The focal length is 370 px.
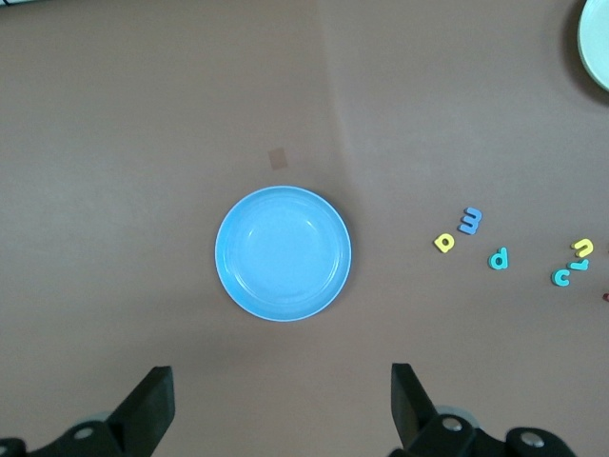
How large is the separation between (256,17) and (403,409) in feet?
1.874

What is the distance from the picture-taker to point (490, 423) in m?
0.565

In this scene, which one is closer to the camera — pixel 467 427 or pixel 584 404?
pixel 467 427

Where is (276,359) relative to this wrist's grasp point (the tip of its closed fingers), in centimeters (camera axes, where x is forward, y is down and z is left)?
(40.5, 13.4, 3.8)

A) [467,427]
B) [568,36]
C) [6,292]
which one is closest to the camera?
[467,427]

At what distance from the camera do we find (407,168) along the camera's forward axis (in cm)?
54.8

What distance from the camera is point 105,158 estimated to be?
0.558 m

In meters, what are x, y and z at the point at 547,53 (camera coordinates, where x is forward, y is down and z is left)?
(0.533, -0.261, -0.350)

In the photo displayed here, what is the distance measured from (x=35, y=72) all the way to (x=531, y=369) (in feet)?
2.886

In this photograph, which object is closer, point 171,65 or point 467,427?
point 467,427

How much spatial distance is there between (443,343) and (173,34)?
2.027ft

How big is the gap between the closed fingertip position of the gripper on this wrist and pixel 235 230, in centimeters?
39.8

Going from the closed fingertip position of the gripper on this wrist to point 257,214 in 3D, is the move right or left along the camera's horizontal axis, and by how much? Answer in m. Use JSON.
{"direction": "left", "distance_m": 0.064}

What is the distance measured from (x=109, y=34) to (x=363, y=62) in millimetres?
383

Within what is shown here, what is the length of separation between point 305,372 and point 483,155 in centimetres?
42.4

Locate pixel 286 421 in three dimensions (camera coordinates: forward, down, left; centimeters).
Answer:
(57.4, 29.5, 3.2)

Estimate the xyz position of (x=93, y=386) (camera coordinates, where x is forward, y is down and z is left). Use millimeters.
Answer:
(579, 243, 339)

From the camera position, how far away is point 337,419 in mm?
572

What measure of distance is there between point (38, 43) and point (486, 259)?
750mm

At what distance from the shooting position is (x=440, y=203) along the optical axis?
54.9cm

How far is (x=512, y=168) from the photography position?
0.544 meters

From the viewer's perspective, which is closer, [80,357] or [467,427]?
[467,427]

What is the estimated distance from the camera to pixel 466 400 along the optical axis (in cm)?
56.4

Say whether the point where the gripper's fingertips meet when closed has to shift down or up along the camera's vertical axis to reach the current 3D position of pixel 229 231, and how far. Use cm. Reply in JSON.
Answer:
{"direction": "up", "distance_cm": 6.3}

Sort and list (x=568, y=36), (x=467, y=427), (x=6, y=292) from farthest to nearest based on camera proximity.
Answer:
(x=6, y=292) > (x=568, y=36) > (x=467, y=427)

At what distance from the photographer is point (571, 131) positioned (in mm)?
538

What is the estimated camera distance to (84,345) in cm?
57.6
